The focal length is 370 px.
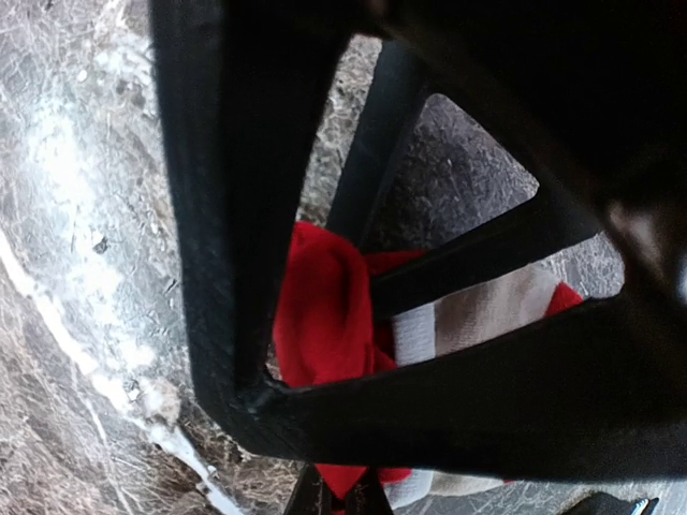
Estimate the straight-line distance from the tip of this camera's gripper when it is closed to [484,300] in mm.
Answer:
58

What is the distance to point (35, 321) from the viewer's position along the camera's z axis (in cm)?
6.9

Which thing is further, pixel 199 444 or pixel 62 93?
pixel 199 444

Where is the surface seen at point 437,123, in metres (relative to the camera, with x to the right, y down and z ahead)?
(0.027, -0.035, 0.090)

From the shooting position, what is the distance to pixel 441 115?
3.55 inches

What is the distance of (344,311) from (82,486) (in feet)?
0.309

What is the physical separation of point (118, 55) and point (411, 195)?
8.0 cm

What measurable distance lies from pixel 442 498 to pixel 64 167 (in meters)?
0.157

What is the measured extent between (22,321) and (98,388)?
26 mm

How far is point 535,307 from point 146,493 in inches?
5.31

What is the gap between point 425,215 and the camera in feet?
0.305

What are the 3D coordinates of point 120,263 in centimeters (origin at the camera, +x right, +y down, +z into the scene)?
(-4.8, 0.2, 7.4)

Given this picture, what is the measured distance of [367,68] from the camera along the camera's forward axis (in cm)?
8.3

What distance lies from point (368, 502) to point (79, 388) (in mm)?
74

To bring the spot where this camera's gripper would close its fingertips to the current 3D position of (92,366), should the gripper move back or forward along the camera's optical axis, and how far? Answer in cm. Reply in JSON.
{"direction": "back", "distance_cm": 1.9}

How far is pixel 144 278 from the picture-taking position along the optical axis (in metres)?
0.076

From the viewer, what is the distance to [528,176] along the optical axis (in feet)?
0.332

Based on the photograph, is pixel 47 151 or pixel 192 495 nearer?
pixel 47 151

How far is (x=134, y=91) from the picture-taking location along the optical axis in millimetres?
70

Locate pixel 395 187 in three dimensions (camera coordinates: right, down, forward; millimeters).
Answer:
(15, -17, 90)

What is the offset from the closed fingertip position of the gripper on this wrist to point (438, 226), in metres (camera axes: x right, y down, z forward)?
(0.027, -0.060, 0.001)

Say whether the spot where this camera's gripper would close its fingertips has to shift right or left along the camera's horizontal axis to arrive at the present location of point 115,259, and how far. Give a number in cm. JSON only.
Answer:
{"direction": "left", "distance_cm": 5.0}

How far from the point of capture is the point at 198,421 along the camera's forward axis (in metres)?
0.084

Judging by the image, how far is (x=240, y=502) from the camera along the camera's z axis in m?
0.090

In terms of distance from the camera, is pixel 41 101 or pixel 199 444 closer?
pixel 41 101
